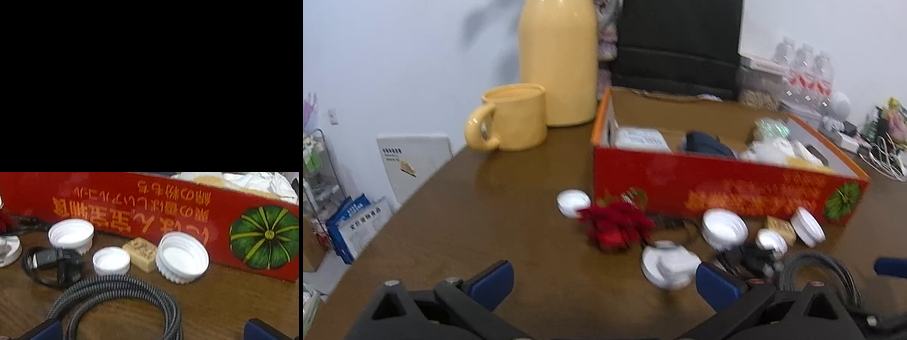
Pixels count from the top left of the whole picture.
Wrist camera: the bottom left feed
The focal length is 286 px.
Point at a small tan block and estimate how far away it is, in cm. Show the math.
Pixel: (141, 254)
Opposite edges: (134, 266), (148, 241)
Apparent size = √((148 - 134)² + (266 - 241)²) = 29 px
Physical size ≈ 2.5 cm
Depth = focal length × physical size / apparent size = 286 × 2.5 / 29 = 24.7 cm
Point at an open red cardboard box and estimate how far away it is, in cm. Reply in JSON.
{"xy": [154, 221], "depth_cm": 23.8}
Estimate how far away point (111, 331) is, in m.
0.181
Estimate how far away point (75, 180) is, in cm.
24.2
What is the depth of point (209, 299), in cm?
20.7
